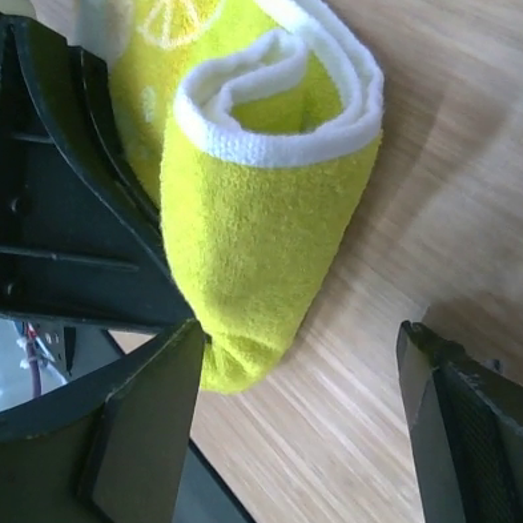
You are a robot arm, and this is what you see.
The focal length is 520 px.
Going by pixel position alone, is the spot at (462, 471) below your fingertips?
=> Yes.
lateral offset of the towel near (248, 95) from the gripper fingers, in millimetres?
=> My estimate is 12mm left.
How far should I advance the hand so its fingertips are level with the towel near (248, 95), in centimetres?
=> Around 3.2cm forward.
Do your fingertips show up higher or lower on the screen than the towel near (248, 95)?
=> In the image, the fingertips appear lower than the towel near (248, 95).
